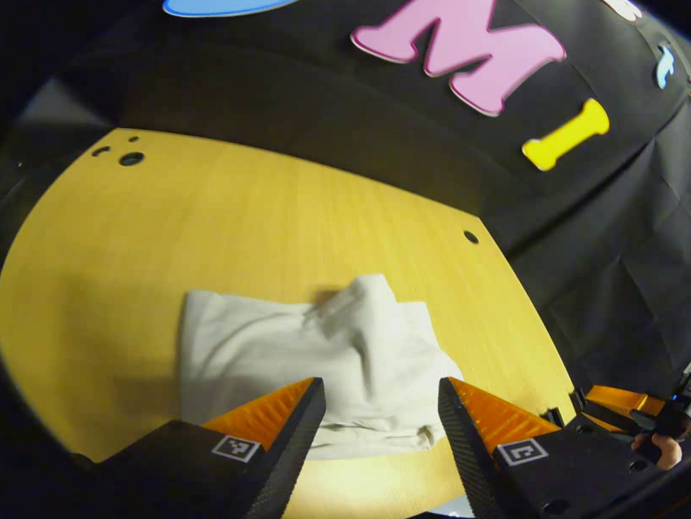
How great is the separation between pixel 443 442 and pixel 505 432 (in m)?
0.252

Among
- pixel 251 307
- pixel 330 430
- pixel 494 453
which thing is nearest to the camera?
pixel 494 453

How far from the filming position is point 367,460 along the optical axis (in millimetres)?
208

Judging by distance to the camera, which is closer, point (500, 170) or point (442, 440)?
point (442, 440)

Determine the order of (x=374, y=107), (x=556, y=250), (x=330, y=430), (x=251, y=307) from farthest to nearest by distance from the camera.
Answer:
(x=556, y=250)
(x=374, y=107)
(x=251, y=307)
(x=330, y=430)

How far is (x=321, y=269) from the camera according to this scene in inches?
15.52

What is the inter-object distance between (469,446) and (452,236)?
61.9cm

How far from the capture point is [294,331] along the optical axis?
280 millimetres

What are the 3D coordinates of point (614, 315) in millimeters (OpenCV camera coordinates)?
(924, 229, 576)

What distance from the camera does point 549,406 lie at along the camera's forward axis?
0.346m

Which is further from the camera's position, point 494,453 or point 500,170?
point 500,170

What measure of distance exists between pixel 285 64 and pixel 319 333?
0.461 meters

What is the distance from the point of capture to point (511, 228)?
78.9 cm

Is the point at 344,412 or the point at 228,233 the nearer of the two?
the point at 344,412

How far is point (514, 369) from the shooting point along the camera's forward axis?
1.284 feet

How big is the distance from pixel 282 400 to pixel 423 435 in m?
0.217

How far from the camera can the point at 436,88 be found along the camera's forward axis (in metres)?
0.382

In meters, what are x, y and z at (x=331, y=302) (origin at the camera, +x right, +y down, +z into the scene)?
(-0.017, 0.057, 0.313)

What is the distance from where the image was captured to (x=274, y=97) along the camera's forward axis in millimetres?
397

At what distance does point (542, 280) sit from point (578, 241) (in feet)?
0.681

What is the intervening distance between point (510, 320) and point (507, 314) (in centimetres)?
1.8

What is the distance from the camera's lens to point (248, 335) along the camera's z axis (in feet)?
0.826

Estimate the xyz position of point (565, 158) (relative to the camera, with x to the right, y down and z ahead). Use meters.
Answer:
(0.564, -0.311, 0.493)
